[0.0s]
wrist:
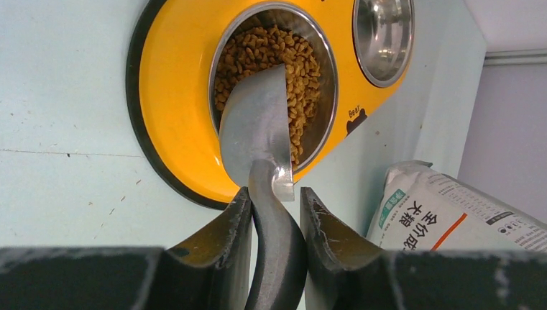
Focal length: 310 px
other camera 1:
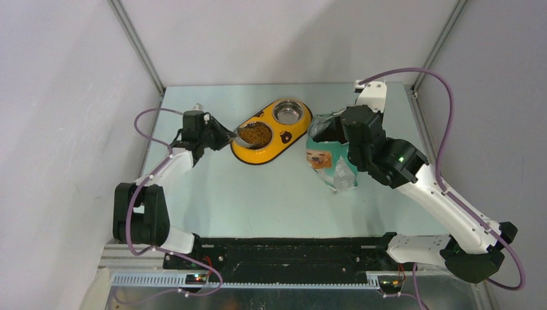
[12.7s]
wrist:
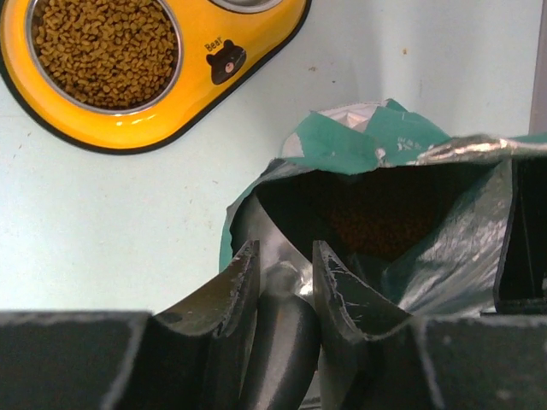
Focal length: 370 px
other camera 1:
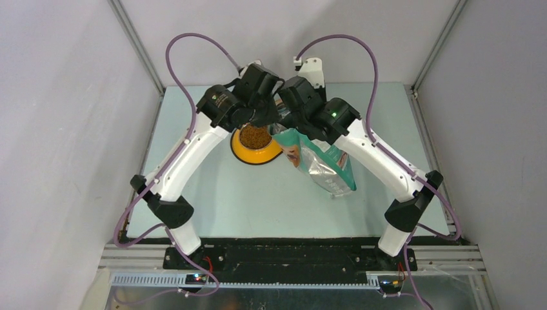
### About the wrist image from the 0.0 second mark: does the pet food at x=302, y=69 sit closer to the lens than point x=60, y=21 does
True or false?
false

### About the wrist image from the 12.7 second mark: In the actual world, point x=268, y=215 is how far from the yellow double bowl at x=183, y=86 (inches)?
Somewhere around 11.3 inches.

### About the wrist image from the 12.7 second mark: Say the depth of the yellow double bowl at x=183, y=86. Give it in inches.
Estimated at 15.6 inches.

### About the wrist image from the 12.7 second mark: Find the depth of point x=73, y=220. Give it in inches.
Roughly 16.5 inches from the viewpoint.

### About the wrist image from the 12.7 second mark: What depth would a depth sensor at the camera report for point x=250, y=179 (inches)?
About 18.8 inches.

